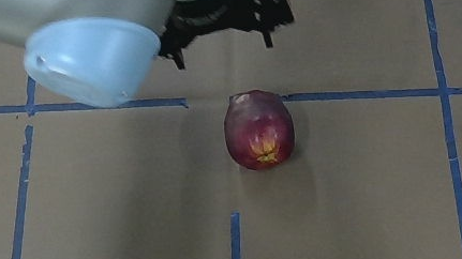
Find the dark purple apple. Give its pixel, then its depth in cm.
(259, 131), 79.0 cm
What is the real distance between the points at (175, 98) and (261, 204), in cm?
16.6
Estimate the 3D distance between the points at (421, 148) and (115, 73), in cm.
49.0
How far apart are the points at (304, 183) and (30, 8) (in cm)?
44.8
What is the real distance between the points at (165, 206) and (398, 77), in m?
0.31
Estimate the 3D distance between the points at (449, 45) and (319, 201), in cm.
25.5
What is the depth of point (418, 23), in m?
0.91
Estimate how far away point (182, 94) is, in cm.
89.4
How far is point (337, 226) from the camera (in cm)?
81.4
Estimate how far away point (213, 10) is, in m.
0.62
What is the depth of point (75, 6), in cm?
45.8
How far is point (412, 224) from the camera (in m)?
0.81
